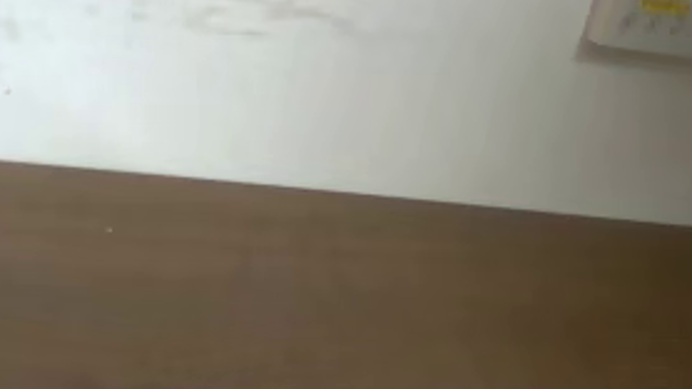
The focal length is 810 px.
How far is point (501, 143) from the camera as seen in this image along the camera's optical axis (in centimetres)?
69.1

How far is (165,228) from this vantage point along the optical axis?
0.55m

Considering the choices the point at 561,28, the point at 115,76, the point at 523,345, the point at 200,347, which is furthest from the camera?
the point at 561,28

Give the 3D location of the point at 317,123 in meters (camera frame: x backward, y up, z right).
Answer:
(-0.647, 0.055, -0.024)

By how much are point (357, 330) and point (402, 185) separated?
0.23 metres

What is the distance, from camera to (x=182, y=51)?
0.60 meters

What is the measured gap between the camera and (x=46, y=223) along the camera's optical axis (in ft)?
1.71

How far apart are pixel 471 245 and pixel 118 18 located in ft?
1.01

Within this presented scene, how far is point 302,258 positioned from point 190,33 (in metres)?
0.19

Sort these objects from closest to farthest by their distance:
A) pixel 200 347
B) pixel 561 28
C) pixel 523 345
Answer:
pixel 200 347 < pixel 523 345 < pixel 561 28

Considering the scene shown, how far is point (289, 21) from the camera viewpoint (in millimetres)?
612

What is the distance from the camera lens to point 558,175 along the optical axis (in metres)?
0.71

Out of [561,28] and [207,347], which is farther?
[561,28]

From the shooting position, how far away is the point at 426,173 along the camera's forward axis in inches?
26.99

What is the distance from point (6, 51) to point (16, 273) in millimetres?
194

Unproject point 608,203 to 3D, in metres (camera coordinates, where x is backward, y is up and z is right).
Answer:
(-0.738, -0.009, 0.231)

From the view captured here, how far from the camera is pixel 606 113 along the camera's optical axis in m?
0.70

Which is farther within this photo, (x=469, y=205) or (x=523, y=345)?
(x=469, y=205)

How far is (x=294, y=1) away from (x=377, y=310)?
0.803ft

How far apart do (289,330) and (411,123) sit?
0.849 ft

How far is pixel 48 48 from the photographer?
57.9 cm

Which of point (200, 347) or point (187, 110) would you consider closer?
point (200, 347)

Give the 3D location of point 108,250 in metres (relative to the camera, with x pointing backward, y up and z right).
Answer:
(-0.503, -0.036, -0.151)
